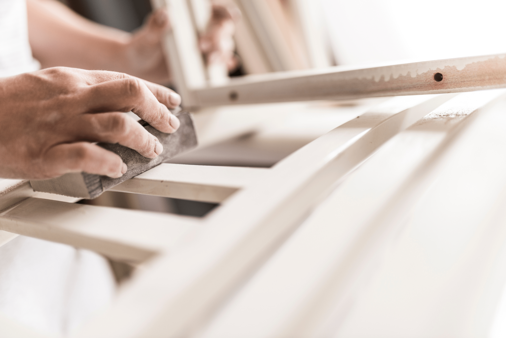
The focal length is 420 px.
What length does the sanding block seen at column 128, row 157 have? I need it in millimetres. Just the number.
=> 115
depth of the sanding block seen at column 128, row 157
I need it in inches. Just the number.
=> 11.0
